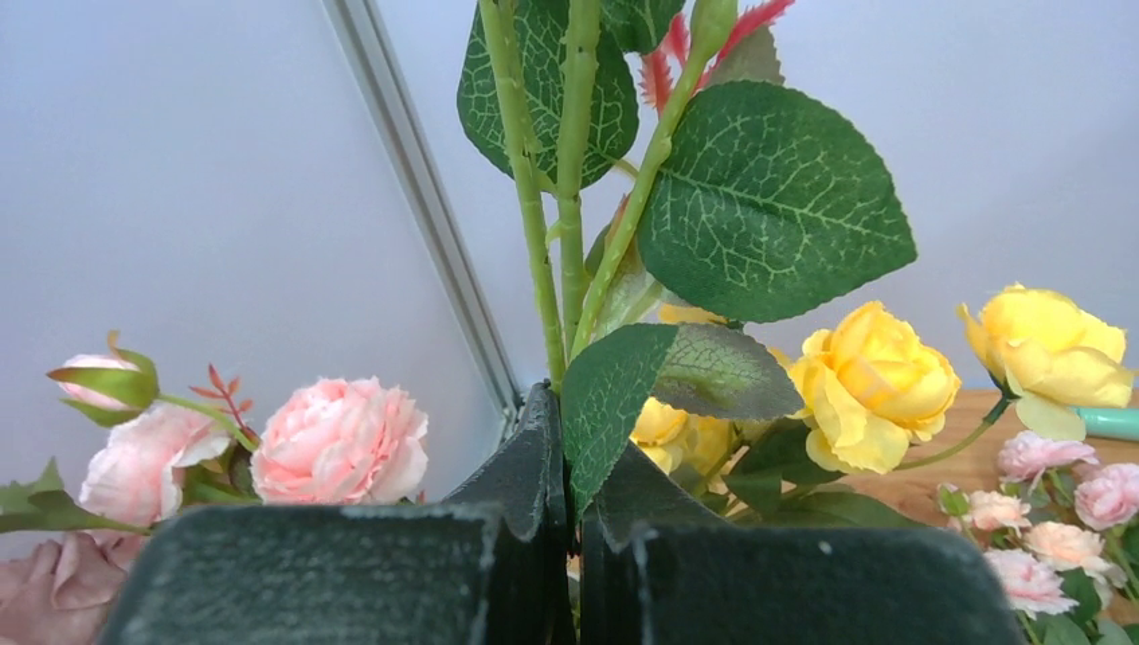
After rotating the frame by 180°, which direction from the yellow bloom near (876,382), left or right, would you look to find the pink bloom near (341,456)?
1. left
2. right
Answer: 2.
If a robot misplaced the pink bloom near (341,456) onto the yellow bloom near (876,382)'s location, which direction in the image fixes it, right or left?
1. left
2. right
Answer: 1.
